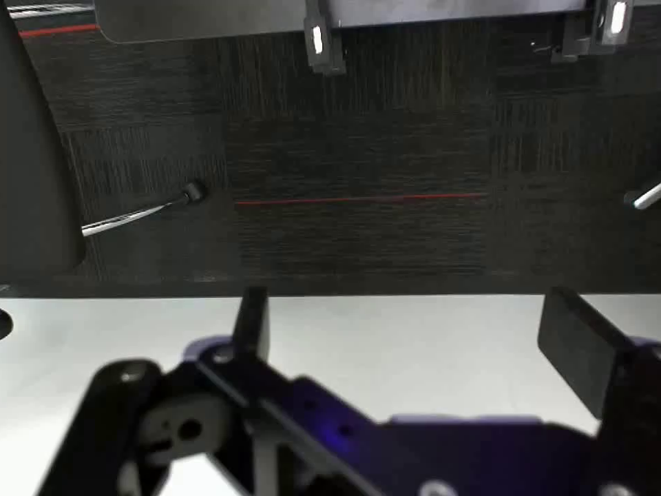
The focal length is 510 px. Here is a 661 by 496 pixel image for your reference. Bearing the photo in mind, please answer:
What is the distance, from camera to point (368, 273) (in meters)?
1.287

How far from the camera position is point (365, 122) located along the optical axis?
117.5 centimetres

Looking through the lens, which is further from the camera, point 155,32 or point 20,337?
point 20,337

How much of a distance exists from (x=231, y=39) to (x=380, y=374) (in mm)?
812

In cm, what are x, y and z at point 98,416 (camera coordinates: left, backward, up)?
(4.3, -9.2, -3.1)

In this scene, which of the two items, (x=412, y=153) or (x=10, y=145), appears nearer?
(x=10, y=145)

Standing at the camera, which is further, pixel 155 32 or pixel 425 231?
pixel 425 231

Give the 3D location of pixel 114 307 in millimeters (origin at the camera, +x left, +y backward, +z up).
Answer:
(545, -1251, -150)

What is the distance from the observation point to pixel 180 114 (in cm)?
122.5

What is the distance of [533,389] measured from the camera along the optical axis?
0.814 metres

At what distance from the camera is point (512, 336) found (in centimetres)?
98.3

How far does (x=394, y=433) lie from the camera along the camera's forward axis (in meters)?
0.089

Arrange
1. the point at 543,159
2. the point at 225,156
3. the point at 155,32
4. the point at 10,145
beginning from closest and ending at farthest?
the point at 155,32 < the point at 10,145 < the point at 543,159 < the point at 225,156

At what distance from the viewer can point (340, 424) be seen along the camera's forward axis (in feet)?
0.284

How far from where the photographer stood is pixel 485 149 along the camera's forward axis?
1.162 metres

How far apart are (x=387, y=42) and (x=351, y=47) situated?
8.0cm

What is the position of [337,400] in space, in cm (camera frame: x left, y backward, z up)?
(-0.1, -9.3, -2.8)

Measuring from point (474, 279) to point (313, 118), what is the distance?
55.2 centimetres

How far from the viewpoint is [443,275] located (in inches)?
49.68

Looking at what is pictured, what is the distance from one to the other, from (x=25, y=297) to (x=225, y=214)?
66.4cm

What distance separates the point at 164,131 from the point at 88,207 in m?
0.315

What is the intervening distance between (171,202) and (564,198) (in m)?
0.930

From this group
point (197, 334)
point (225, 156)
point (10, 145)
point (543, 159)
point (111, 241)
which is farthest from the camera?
point (111, 241)
